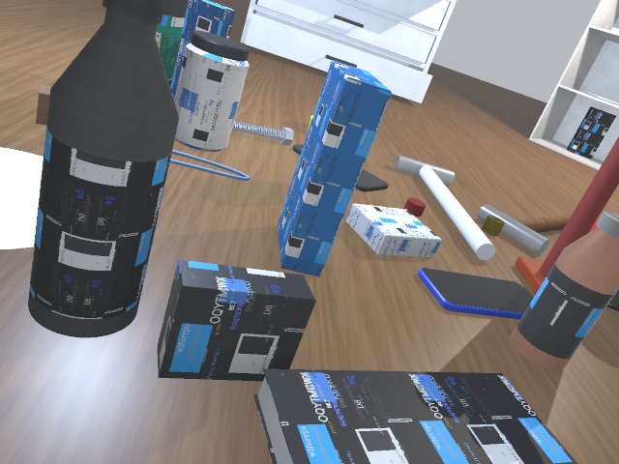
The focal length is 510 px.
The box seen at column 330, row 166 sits 0.434m from the camera.
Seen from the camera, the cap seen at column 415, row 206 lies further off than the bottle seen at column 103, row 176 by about 0.453m.
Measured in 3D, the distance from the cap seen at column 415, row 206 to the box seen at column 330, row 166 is 0.321m.
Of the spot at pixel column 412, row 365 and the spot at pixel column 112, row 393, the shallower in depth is the spot at pixel column 112, row 393.
